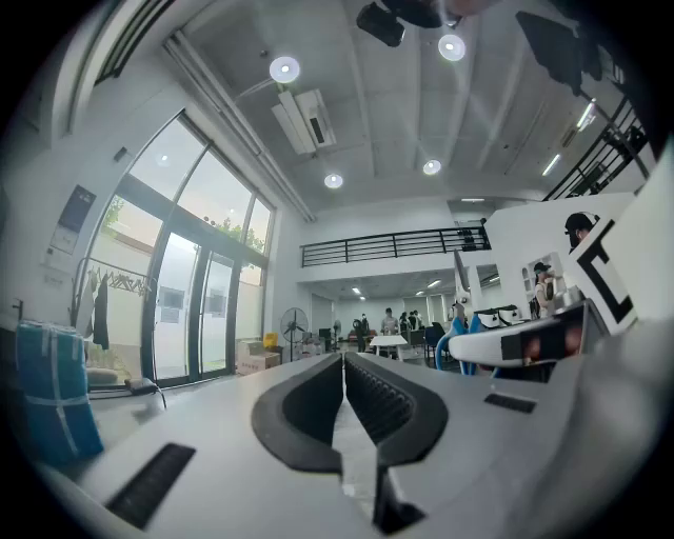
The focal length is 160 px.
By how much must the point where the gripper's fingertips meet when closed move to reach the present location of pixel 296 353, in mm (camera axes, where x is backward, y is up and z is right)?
(-3614, -2081, -1092)

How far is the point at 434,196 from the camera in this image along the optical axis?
4375mm

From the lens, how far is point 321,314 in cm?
627.4

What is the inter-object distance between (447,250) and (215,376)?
232.20 inches

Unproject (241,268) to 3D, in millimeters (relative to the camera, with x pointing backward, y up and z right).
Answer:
(-3121, 24, -2098)

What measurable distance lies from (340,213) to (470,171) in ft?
16.045

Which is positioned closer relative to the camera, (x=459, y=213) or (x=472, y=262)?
(x=472, y=262)

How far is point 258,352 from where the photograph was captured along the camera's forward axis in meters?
2.637

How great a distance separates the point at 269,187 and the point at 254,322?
3.317 metres

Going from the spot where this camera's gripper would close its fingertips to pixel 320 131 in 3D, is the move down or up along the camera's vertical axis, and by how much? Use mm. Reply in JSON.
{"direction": "up", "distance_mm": 2722}

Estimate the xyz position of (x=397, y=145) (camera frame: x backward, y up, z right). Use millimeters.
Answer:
(-3754, 3610, 1700)

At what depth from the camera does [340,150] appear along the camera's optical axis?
12.685ft

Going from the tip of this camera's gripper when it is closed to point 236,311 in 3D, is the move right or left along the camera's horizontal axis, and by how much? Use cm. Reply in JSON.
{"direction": "left", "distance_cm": 203.0}

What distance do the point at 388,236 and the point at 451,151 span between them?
342.5 centimetres

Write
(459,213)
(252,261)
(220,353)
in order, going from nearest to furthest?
1. (220,353)
2. (252,261)
3. (459,213)

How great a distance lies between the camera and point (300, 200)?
4.422 meters

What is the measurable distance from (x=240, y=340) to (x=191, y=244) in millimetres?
2046

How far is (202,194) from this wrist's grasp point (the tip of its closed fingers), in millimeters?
3498

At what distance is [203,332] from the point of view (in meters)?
2.040

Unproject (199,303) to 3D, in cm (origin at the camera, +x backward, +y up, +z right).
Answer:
(-205.4, -54.5, -224.9)

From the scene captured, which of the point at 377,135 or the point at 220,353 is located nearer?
the point at 220,353

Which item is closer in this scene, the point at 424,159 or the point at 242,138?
the point at 242,138

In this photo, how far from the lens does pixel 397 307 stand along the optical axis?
628.4cm

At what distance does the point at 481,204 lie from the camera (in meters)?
4.566

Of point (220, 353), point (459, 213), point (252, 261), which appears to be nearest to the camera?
point (220, 353)

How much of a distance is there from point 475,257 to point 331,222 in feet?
14.376

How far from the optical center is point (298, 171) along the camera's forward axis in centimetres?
439.6
